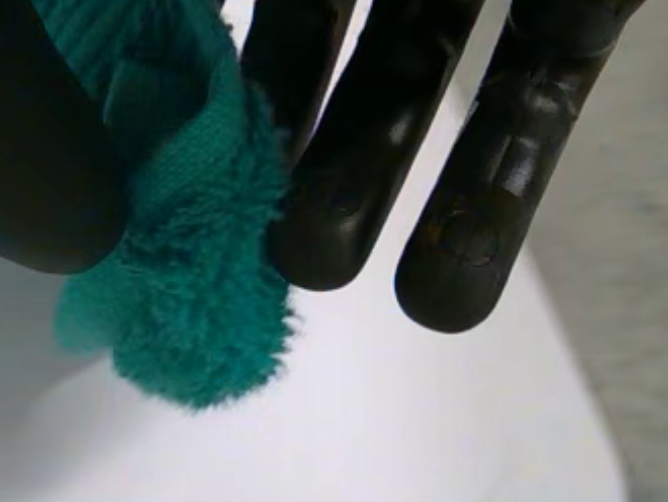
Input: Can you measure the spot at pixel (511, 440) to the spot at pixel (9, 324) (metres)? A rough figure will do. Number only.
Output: 0.41
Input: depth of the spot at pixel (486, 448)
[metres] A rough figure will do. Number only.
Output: 0.57
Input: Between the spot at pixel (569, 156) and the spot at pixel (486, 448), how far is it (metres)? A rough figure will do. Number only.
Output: 0.28
